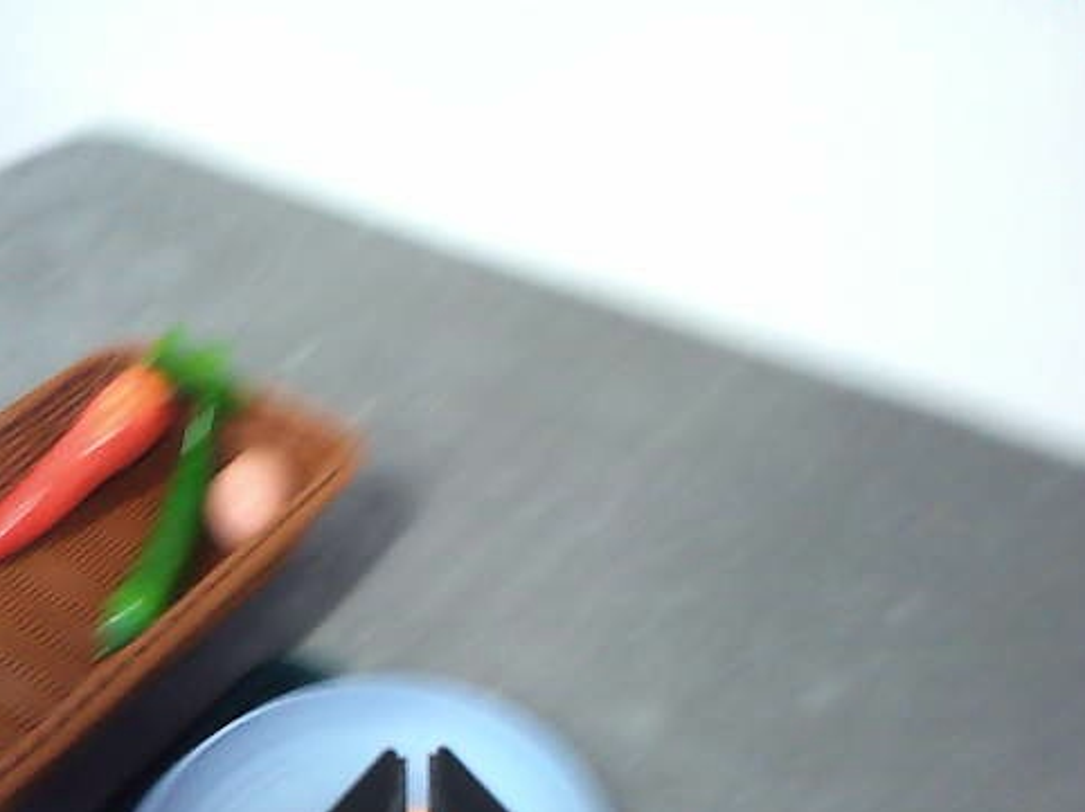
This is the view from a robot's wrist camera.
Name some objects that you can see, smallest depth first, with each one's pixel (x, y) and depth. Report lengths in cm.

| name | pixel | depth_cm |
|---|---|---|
| green chili pepper | [167, 552] | 51.7 |
| brown egg | [257, 484] | 53.9 |

